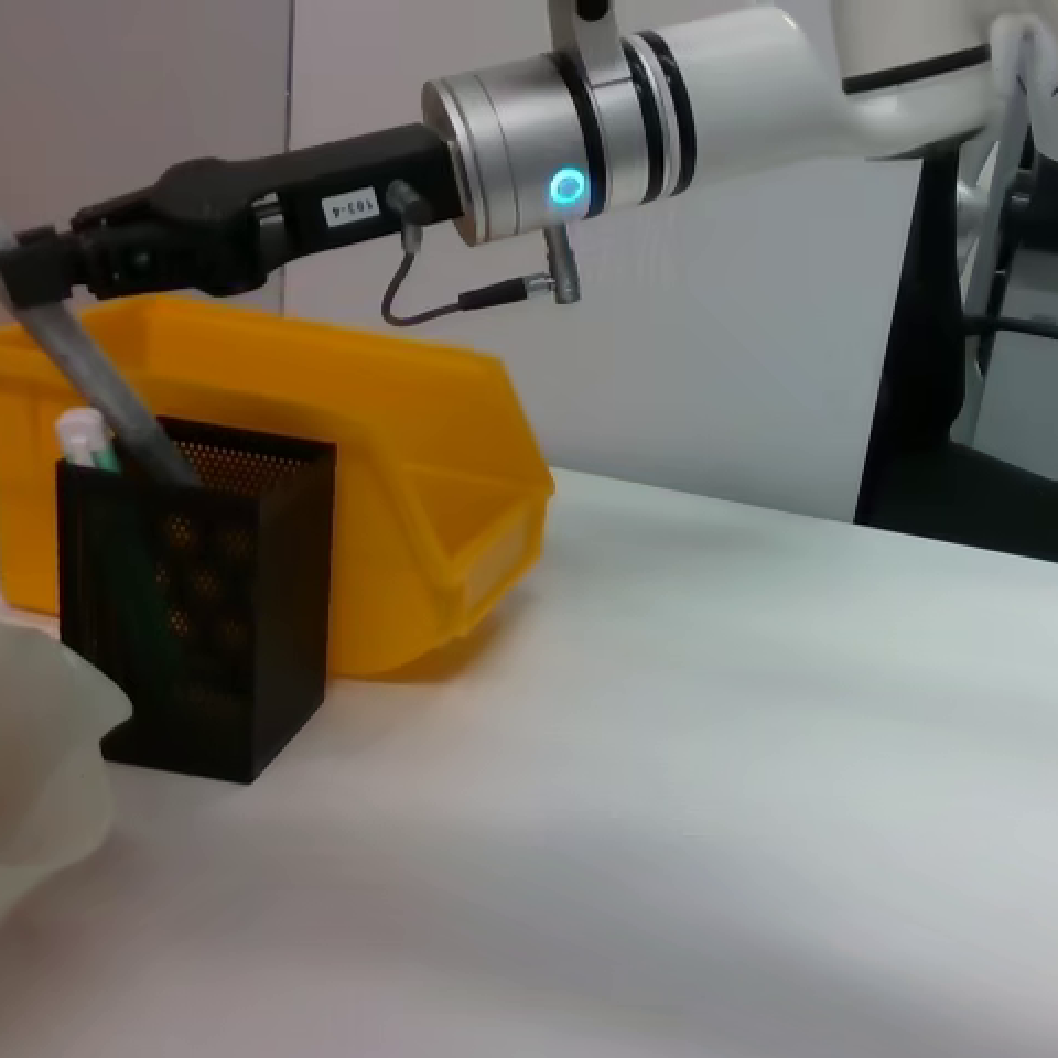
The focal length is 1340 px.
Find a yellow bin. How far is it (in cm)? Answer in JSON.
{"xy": [444, 472], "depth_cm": 64.4}
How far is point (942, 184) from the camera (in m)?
1.931
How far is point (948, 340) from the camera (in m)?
1.981
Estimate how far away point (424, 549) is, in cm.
52.2
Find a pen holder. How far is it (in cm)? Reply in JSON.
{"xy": [192, 589], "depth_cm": 45.6}
